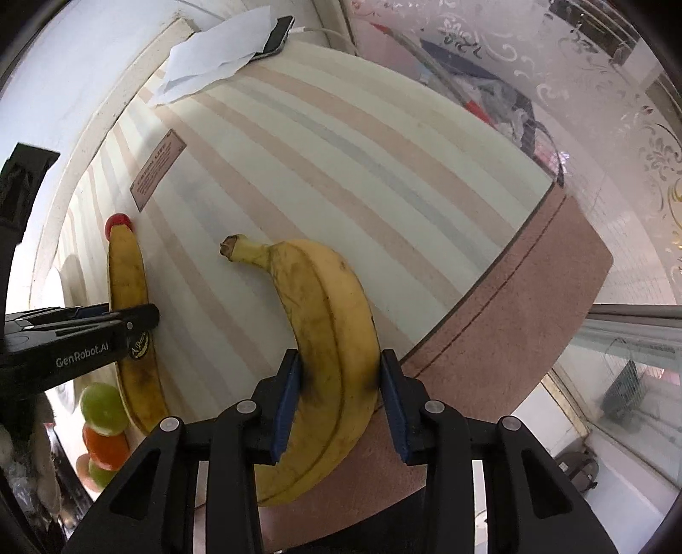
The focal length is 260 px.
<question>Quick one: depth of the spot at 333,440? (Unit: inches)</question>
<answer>~3.9 inches.</answer>
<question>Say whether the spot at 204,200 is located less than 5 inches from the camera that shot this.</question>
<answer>No.</answer>
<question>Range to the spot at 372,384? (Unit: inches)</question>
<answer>~4.2 inches.</answer>
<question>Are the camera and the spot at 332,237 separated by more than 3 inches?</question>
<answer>Yes.</answer>
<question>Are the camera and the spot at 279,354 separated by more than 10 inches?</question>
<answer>No.</answer>
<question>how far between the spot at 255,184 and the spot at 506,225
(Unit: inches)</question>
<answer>~5.8 inches.</answer>
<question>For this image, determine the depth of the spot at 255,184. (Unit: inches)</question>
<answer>~5.9 inches.</answer>
